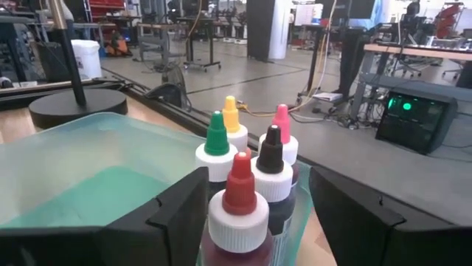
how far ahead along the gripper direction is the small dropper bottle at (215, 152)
~0.036 metres

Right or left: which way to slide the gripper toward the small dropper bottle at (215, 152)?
Left

